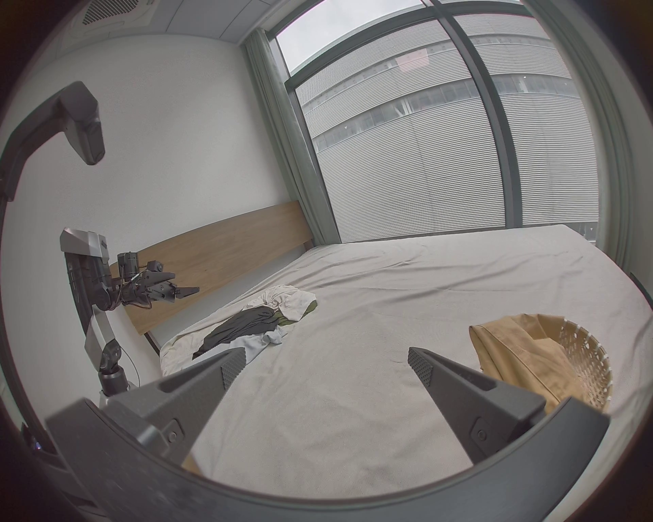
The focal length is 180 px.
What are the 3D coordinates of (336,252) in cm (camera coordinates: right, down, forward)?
(8.0, -7.4, 132.6)

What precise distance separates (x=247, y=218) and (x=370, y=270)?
925mm

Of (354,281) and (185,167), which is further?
(185,167)

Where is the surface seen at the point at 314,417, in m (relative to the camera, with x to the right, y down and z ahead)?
(-0.023, 0.314, 0.284)

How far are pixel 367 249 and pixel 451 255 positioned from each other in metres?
0.547

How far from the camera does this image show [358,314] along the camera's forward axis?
566 mm

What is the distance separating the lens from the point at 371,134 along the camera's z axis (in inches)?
44.37

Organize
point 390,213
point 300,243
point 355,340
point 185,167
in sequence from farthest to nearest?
point 300,243, point 390,213, point 185,167, point 355,340

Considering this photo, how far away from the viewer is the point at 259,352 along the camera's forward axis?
0.520m

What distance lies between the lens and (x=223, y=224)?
1052mm

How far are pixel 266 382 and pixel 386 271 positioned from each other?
0.646 m

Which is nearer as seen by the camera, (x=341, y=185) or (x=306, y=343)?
(x=306, y=343)

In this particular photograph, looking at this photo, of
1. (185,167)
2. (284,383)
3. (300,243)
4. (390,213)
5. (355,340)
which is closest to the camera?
(284,383)

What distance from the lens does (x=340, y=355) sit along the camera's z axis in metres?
0.428

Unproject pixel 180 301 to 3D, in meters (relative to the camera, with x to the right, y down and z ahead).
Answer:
(-0.801, 0.217, 0.791)

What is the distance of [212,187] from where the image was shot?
1.043m

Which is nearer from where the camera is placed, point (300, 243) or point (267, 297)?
point (267, 297)

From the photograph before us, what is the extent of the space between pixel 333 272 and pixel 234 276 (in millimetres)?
646

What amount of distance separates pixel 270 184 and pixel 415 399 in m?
1.647

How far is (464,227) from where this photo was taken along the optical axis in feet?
3.355

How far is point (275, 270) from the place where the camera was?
135.6cm

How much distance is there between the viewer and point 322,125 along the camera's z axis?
129.4 cm

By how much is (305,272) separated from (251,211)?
68.1 centimetres
